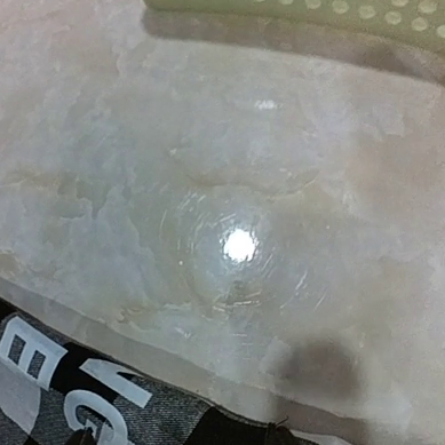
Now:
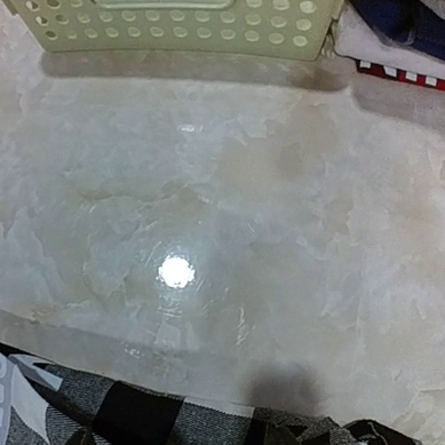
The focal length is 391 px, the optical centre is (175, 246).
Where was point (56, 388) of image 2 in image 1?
[143, 404]
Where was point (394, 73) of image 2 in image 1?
out of view
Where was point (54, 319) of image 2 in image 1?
[146, 320]
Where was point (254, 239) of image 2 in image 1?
[384, 253]
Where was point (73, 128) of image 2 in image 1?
[182, 99]
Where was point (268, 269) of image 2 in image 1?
[395, 289]
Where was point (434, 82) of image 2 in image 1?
out of view
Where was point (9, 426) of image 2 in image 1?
hidden
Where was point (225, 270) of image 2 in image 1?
[351, 286]
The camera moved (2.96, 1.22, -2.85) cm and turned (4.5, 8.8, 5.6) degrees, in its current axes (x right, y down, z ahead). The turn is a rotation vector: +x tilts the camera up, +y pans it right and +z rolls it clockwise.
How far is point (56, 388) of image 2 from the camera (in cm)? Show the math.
Same point in image 1: (143, 404)
Lens distortion: too large to triangulate
Depth: about 17.2 cm
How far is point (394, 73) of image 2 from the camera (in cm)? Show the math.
Same point in image 1: out of view, so can't triangulate
Depth: about 21.2 cm
